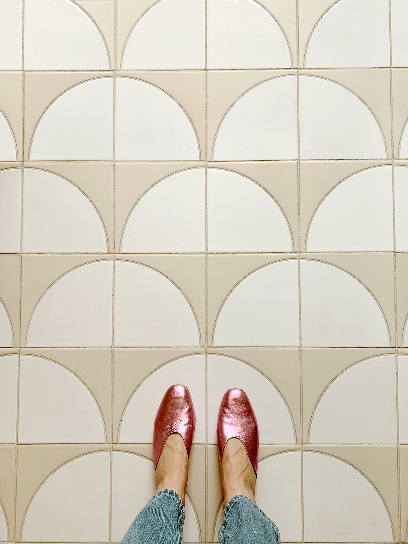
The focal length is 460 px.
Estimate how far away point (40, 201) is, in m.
0.980
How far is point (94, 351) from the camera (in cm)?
96.6
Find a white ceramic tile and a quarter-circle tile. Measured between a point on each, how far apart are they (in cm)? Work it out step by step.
White ceramic tile: pixel (338, 309), depth ≈ 96.4 cm
Quarter-circle tile: pixel (358, 405), depth ≈ 95.8 cm
Gap across the image ≈ 20.5 cm
Depth gap = 96.4 - 95.8 = 0.6 cm
Total distance = √(gap across the image² + depth gap²) = √(20.5² + 0.6²) = 20.5 cm
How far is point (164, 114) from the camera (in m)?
0.976
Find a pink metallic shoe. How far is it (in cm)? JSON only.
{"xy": [173, 420], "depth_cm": 93.4}
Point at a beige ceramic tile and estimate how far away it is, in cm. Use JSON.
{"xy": [323, 184], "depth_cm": 97.0}
